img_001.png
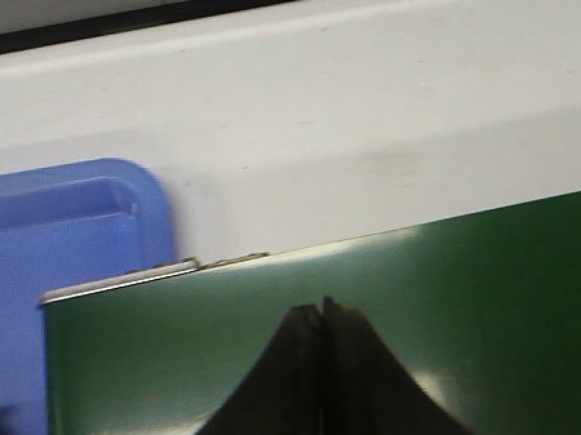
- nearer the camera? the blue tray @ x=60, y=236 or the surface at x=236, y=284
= surface at x=236, y=284
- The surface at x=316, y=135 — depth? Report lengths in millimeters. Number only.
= 379
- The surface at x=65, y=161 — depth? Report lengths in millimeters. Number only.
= 384
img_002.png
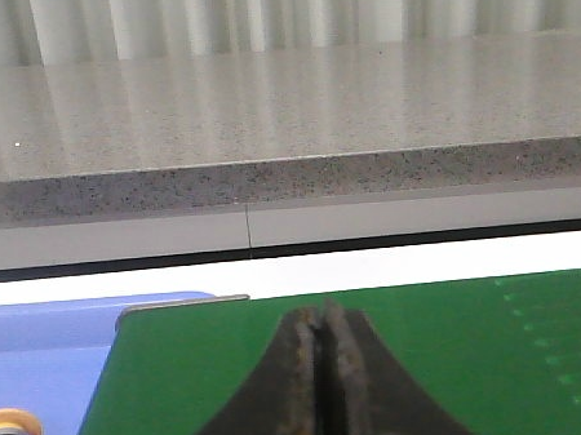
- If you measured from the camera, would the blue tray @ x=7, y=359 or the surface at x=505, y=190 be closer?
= blue tray @ x=7, y=359
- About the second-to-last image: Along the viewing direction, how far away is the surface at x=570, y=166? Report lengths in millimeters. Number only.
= 360
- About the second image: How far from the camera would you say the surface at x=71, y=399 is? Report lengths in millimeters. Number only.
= 409
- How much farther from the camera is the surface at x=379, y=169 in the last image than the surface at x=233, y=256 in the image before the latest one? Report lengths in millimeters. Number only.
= 182
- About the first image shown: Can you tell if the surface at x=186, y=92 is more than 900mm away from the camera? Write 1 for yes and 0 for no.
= 0
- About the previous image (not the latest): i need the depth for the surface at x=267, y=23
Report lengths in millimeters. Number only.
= 406
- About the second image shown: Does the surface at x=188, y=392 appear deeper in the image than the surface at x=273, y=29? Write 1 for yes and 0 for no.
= 0
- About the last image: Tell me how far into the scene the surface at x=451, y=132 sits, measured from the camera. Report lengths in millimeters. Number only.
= 565
